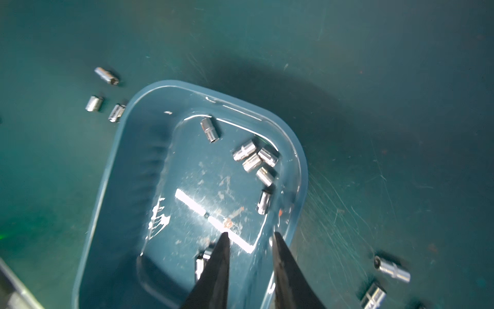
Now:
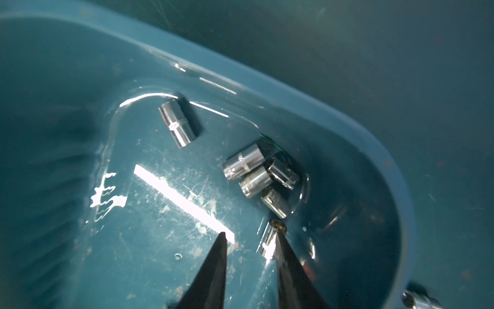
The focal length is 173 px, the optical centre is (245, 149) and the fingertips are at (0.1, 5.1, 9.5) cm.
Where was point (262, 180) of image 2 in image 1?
[255, 161]
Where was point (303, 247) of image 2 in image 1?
[281, 204]
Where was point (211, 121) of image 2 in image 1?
[227, 128]
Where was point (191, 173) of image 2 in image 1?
[216, 159]
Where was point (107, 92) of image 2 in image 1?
[177, 115]
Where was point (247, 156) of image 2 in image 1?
[246, 147]
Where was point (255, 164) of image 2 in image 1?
[250, 152]
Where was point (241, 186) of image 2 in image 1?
[243, 165]
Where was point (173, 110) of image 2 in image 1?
[207, 123]
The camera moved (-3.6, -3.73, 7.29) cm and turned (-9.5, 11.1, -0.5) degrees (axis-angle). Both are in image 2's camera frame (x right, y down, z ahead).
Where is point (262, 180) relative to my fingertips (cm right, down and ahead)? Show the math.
Same point in image 1: (255, 161)
Lens distortion: small
Without the rotation = (255, 161) rotated by (9.5, -11.1, 0.5) degrees = (221, 132)
Disparity in y = 132 - 180 = -48 px
Pixels from centre = 132 - 149 = -17 px
Depth = (focal length * move down - pixels from centre * move ahead) / disparity = (173 * (-3.73) - (-17) * 7.29) / (-48) = (-645.29 - (-123.93)) / (-48) = -521.36 / (-48) = 10.9 cm
Right of the camera ≈ 1.0 cm
Down from the camera ≈ 1.8 cm
From the fingertips = (right, down, depth) - fingertips = (1.0, 1.8, 10.9) - (0.1, 5.1, 9.5) = (0.9, -3.3, 1.4) cm
Between the fingers? no
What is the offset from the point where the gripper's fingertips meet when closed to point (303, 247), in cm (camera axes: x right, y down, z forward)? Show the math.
Same point in image 1: (281, 204)
Lens distortion: small
Without the rotation = (281, 204) rotated by (9.5, -11.1, 0.5) degrees = (246, 173)
Disparity in y = 173 - 247 = -74 px
Pixels from centre = 173 - 149 = 24 px
Depth = (focal length * move down - pixels from centre * move ahead) / disparity = (173 * (-3.73) - 24 * 7.29) / (-74) = (-645.29 - 174.96) / (-74) = -820.25 / (-74) = 11.1 cm
Right of the camera ≈ 3.7 cm
Down from the camera ≈ 5.8 cm
From the fingertips = (right, down, depth) - fingertips = (3.7, 5.8, 11.1) - (0.1, 5.1, 9.5) = (3.6, 0.7, 1.6) cm
Between the fingers? maybe
